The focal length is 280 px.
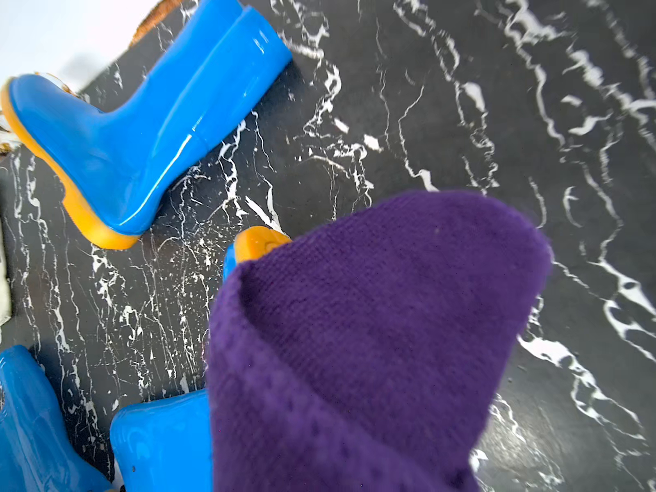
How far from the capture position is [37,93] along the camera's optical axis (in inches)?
12.42

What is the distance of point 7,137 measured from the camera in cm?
45.6

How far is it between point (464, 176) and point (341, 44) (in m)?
0.166

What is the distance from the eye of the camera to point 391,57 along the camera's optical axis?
25.0 centimetres

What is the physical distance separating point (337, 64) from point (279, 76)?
63 millimetres

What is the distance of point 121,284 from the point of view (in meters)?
0.342

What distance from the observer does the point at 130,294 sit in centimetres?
33.6

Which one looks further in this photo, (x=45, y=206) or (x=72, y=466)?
(x=45, y=206)

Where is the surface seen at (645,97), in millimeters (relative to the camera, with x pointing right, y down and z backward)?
(216, -94, -190)

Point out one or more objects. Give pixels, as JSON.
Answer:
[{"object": "purple cloth", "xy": [369, 341]}]

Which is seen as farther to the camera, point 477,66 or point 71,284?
point 71,284

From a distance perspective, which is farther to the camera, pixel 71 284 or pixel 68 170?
pixel 71 284

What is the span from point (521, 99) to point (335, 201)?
0.163 m

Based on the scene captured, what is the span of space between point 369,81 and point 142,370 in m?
0.383

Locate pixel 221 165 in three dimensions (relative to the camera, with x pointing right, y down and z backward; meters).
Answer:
(-0.118, -0.083, -0.304)

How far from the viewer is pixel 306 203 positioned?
0.267 meters

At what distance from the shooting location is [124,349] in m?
0.333

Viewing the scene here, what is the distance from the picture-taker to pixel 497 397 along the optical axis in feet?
0.672
